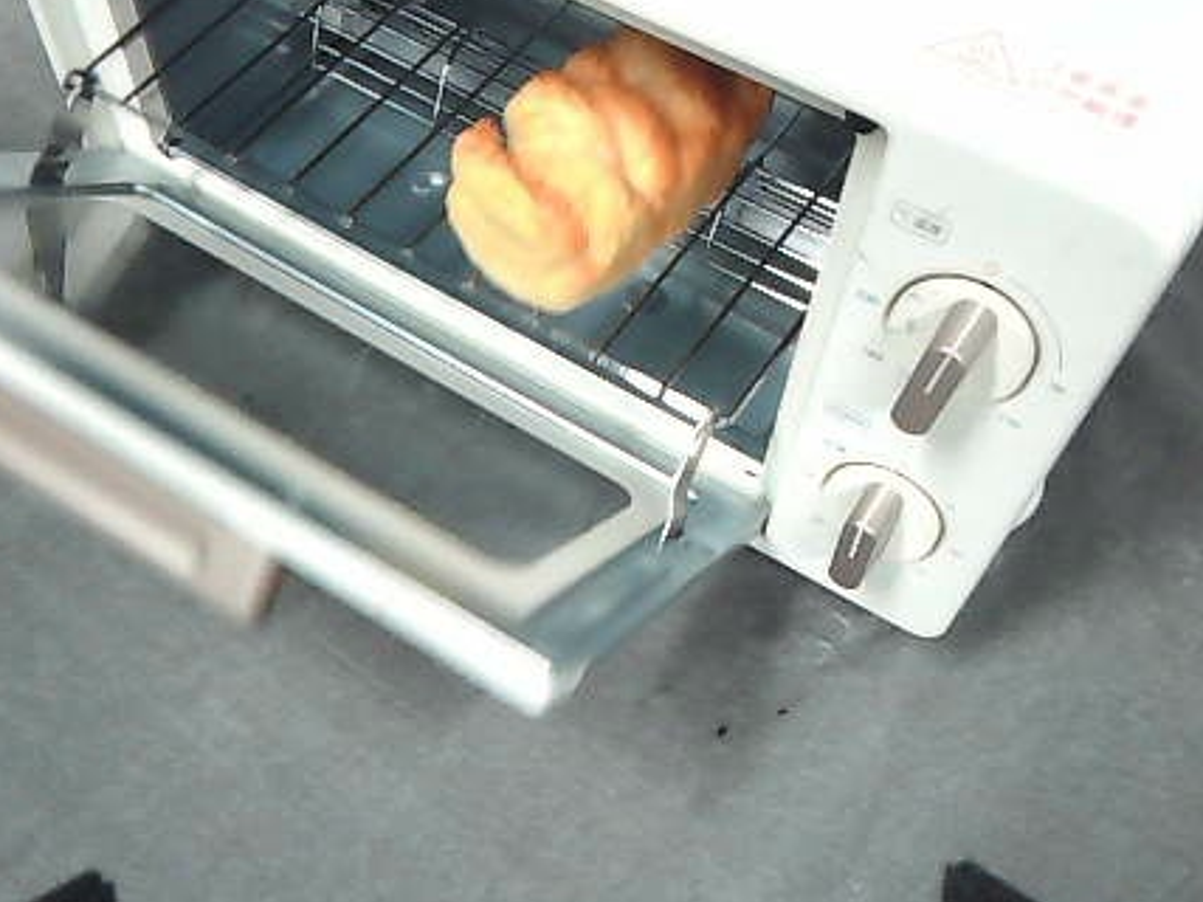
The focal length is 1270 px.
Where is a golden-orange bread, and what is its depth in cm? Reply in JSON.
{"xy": [629, 136], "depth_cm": 35.7}
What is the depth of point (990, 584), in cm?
44.8
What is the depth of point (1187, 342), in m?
0.500
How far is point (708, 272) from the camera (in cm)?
50.2
